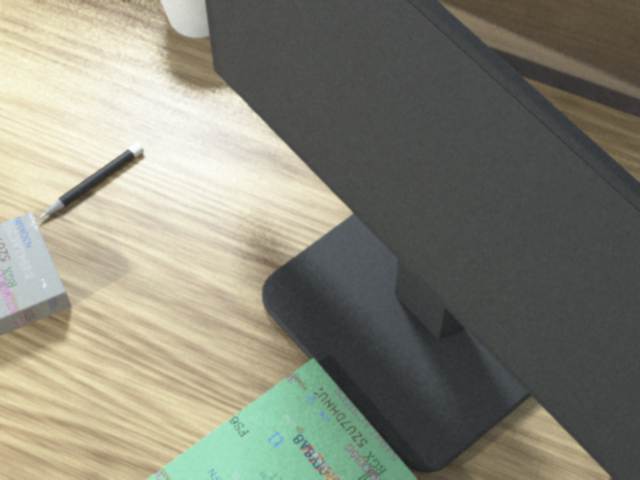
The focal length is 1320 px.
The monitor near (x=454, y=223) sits 89 centimetres from the camera.
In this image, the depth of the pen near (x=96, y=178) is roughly 116 centimetres.
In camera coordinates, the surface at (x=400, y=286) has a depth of 108 centimetres.
